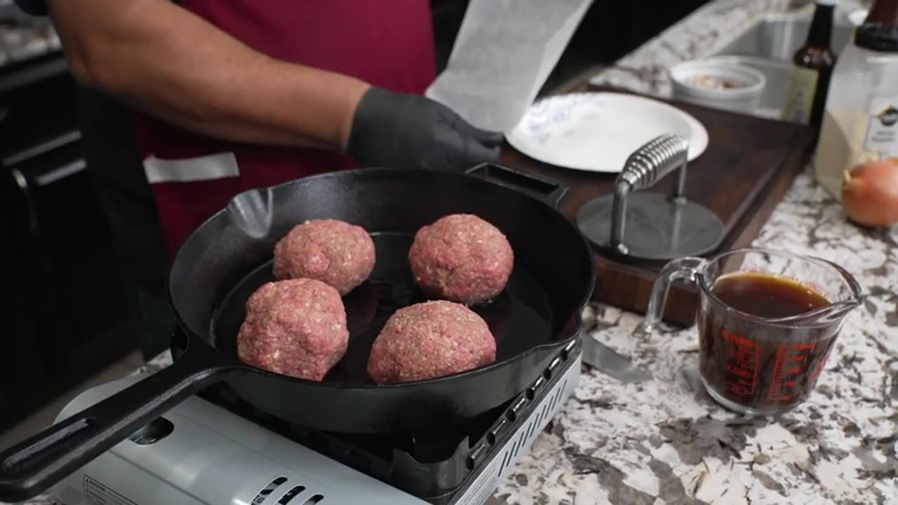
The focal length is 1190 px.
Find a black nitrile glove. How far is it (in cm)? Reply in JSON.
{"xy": [417, 135], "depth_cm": 105.9}
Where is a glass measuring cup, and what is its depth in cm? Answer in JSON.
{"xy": [760, 322], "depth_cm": 83.9}
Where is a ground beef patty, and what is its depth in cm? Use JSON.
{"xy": [430, 344], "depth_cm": 79.1}
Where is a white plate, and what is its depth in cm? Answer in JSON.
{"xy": [600, 128], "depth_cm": 128.7}
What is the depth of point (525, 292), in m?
0.928
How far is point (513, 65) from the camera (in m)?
1.054
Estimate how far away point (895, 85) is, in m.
1.129
